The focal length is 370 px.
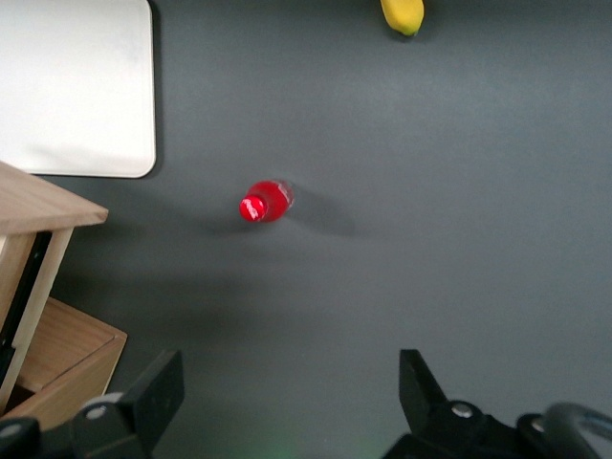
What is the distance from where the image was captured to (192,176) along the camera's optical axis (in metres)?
0.572

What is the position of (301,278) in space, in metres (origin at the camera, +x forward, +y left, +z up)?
(0.592, 0.014, -0.078)

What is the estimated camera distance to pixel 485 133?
540mm

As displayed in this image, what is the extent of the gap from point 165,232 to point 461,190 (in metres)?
0.466

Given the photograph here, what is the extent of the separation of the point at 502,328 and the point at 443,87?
0.389 metres

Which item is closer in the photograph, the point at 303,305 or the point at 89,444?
the point at 89,444

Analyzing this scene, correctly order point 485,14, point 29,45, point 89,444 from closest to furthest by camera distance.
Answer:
point 89,444, point 485,14, point 29,45

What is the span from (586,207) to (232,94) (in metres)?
0.560

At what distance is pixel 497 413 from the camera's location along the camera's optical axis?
0.616 m

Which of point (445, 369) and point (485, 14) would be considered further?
point (445, 369)

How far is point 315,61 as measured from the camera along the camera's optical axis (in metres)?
0.536

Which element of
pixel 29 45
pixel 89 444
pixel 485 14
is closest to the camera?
pixel 89 444

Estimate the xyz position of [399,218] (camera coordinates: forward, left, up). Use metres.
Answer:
(0.569, -0.137, 0.018)

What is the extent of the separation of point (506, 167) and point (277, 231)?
359mm

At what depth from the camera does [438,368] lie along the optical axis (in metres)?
0.608

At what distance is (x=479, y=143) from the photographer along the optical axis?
543 mm

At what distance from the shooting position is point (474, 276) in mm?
579

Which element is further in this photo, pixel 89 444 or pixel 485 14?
pixel 485 14

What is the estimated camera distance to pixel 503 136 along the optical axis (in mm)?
540

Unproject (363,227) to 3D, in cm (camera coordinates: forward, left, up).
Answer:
(57.4, -8.3, 0.5)

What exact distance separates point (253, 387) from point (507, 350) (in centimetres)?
42.6

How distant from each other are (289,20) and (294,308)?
0.436 meters

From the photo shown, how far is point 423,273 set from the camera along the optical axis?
58.2 cm
